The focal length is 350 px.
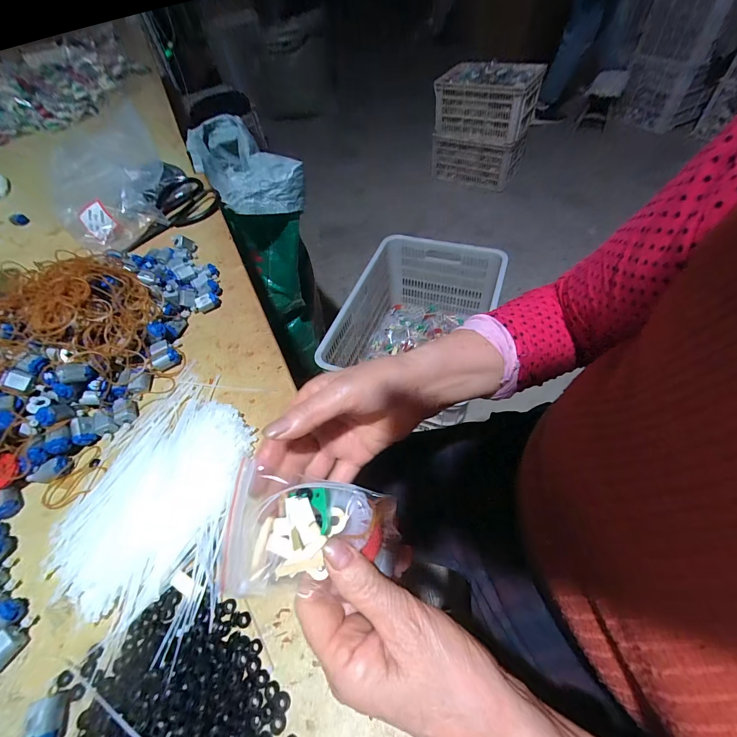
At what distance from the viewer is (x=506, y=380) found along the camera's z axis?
0.31 meters

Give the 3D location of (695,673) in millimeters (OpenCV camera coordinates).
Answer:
(164, 152, 174)

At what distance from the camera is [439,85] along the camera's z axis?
1.64 metres

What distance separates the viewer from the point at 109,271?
39.3cm

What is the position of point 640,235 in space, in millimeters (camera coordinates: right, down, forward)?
(187, -92, 238)

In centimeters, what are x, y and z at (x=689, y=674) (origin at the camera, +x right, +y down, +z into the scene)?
(16.3, 15.5, 17.6)

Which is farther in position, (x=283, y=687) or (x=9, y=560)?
(x=9, y=560)

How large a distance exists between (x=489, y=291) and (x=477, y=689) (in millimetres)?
1202

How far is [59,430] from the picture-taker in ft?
1.13

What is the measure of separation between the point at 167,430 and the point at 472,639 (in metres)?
0.32

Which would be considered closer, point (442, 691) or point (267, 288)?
point (442, 691)

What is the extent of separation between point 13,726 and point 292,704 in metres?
0.19

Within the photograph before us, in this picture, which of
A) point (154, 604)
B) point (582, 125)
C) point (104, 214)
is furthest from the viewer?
point (582, 125)

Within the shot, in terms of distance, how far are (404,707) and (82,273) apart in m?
0.47

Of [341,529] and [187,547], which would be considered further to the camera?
[187,547]

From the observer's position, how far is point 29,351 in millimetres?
358

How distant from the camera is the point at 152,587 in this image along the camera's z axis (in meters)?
0.27

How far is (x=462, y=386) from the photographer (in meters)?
0.29

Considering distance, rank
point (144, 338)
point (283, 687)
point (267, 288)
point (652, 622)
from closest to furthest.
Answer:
1. point (652, 622)
2. point (283, 687)
3. point (144, 338)
4. point (267, 288)

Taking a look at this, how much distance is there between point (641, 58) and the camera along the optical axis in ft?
6.16

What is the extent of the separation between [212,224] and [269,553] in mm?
520

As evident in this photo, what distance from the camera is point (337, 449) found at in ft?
0.90

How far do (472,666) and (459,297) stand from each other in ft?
4.01
